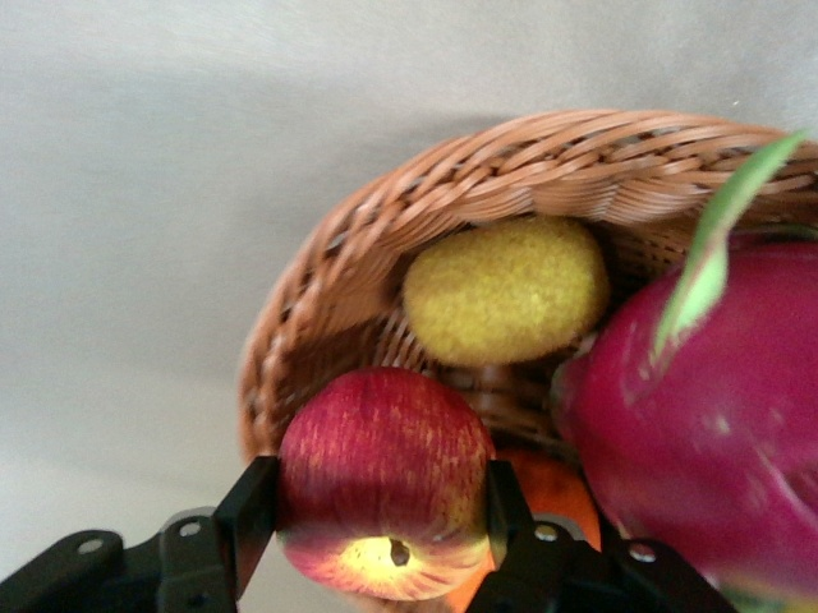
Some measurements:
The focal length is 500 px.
How wide does the hand have to open to take the rough yellow-green fruit near <504, 293> (cm)? 4.5 cm
Measure the rough yellow-green fruit near <504, 293> for me, longest side. I need it in cm. 6.4 cm
